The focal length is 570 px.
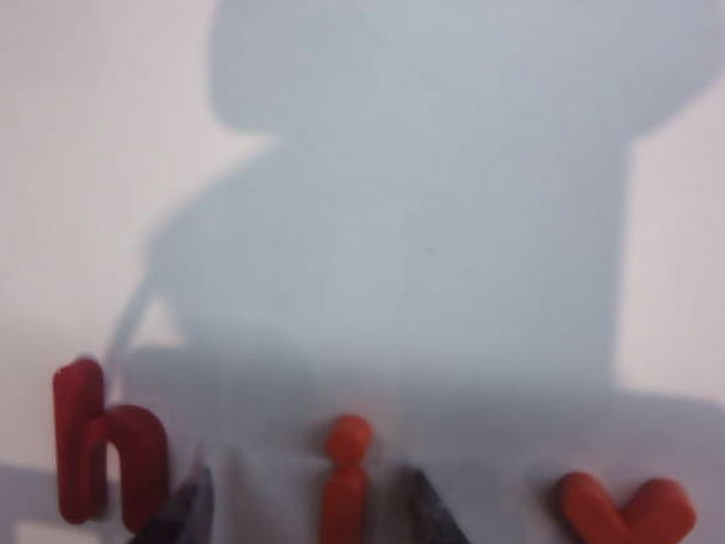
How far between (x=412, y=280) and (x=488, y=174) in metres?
0.020

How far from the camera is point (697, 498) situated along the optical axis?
0.088 m

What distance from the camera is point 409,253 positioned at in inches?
3.56

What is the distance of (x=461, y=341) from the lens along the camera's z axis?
0.091 metres

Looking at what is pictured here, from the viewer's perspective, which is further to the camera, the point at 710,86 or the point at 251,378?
the point at 251,378

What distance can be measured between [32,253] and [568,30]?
96 mm

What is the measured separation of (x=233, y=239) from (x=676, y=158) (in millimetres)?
69

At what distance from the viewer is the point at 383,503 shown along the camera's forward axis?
98 mm

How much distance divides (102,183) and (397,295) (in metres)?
0.054

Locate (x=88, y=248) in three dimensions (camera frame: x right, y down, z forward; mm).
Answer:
(-48, -4, 101)

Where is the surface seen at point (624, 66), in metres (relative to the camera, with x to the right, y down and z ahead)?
(0.037, -0.029, 0.080)

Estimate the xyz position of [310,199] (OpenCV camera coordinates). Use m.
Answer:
(-0.008, -0.012, 0.092)

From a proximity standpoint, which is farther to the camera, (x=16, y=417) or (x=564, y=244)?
(x=16, y=417)

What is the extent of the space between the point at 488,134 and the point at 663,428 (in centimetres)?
5.2

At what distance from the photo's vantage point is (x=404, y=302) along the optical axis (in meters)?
0.092

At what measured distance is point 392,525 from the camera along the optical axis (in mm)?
99

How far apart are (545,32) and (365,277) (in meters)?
0.045

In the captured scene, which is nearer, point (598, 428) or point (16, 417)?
point (598, 428)

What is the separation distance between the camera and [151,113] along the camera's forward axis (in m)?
0.095

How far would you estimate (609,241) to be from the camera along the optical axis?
3.33 inches

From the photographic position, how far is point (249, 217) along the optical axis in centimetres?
9.5
